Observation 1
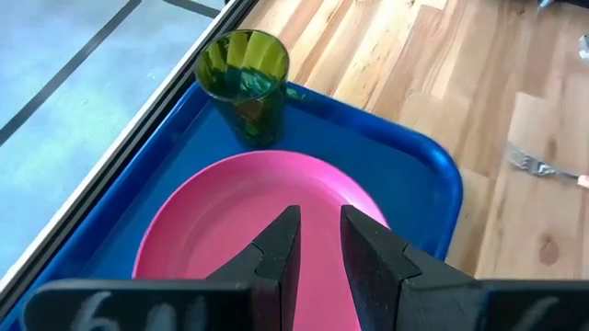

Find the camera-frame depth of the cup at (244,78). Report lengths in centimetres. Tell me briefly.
About 34.5cm from the camera.
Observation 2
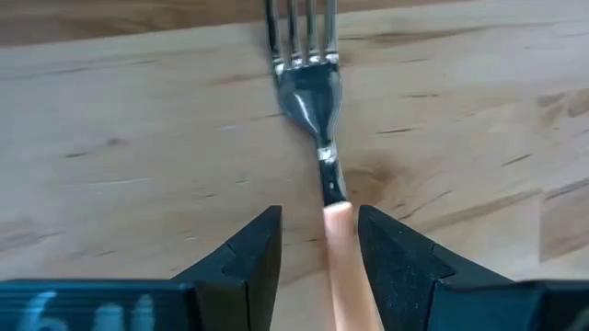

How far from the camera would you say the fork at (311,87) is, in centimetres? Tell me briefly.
The depth is 10.1cm.
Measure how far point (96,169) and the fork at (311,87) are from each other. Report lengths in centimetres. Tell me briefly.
Just about 7.6cm.
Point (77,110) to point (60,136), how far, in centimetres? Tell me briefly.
That's roughly 1.0cm.
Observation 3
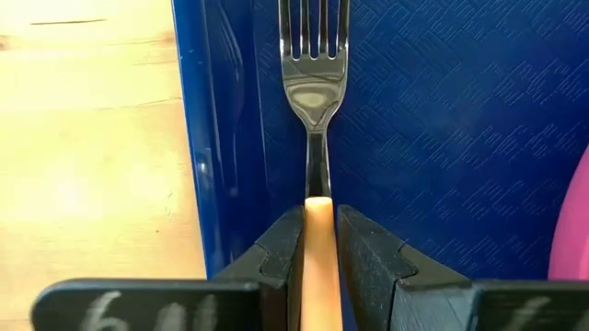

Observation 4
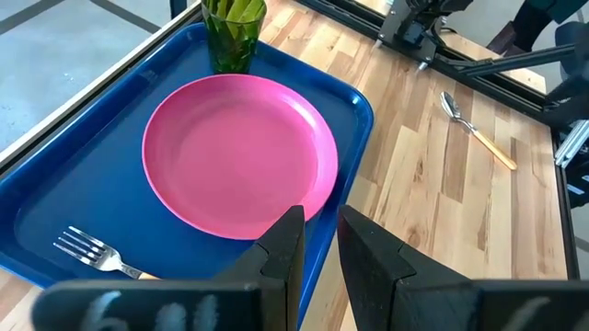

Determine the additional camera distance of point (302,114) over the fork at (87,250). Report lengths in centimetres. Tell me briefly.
13.7cm, approximately.
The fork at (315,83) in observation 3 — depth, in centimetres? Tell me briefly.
The camera is 10.7cm from the fork at (315,83) in observation 3.
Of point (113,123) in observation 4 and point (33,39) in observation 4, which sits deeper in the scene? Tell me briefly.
Point (33,39) in observation 4, it's more distant.
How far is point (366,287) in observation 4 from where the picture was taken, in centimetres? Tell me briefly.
I'd say 7.5cm.
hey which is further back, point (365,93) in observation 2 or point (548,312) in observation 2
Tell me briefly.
Point (365,93) in observation 2 sits farther back.
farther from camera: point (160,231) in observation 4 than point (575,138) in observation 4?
no
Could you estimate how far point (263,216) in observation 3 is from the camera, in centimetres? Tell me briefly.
The camera is 12.1cm from point (263,216) in observation 3.
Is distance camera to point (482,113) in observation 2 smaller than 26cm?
yes
